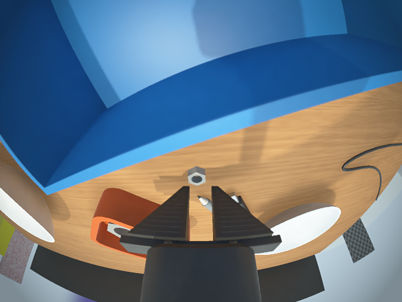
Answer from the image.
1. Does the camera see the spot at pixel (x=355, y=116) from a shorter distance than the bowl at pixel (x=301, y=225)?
Yes.
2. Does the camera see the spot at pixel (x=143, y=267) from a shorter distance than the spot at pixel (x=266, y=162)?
No.
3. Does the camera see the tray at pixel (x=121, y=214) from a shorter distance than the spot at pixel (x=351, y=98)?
No.
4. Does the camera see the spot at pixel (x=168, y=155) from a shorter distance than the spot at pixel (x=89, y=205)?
Yes.
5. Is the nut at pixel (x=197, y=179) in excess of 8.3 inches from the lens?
No.
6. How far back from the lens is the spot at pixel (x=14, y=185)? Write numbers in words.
Four inches.
